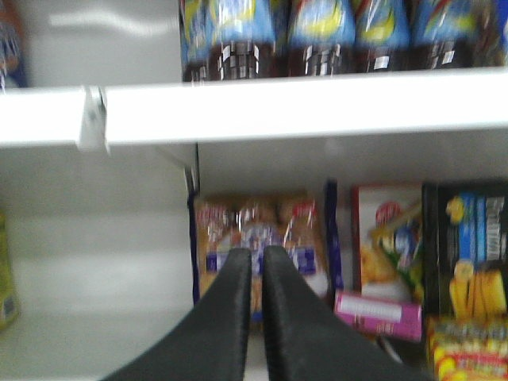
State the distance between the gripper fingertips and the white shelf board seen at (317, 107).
4.3 inches
